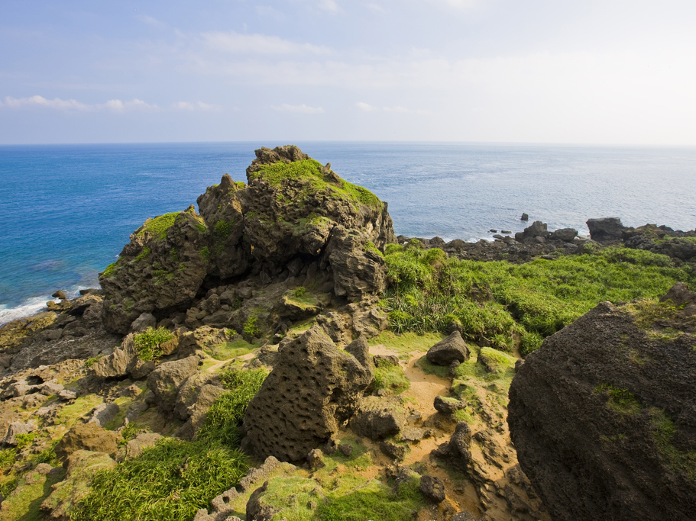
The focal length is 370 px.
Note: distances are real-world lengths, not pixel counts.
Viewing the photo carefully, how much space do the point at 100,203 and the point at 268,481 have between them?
2999 inches

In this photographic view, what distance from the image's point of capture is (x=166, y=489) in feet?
23.1

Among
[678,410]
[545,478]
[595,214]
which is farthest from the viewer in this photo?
[595,214]

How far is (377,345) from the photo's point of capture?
13246 mm

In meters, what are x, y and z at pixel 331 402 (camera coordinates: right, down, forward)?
(-0.35, 3.10, 8.16)

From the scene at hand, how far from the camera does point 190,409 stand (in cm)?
919

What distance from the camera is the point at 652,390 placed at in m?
4.78

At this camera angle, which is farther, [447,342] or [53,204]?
[53,204]

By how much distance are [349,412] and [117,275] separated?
15.4 meters

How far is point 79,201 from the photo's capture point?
70.0 metres

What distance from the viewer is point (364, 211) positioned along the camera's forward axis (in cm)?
1915

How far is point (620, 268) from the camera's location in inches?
1069

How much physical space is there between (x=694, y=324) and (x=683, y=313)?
0.35 meters

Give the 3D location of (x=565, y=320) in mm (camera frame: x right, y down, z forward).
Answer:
(8759, 2429, 15026)

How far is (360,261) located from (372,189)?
6464 cm

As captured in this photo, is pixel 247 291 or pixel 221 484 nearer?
pixel 221 484

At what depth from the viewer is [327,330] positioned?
523 inches

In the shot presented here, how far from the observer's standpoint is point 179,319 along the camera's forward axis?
1792 cm

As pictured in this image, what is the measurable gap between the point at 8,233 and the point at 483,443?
6032 centimetres

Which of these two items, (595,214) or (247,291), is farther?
(595,214)

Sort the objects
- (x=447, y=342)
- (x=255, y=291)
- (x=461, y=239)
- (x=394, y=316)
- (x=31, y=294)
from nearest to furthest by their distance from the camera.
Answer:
(x=447, y=342) → (x=394, y=316) → (x=255, y=291) → (x=31, y=294) → (x=461, y=239)

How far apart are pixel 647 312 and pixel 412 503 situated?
4.86 metres

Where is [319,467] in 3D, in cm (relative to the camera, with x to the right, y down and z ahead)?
(-57, 422, 763)
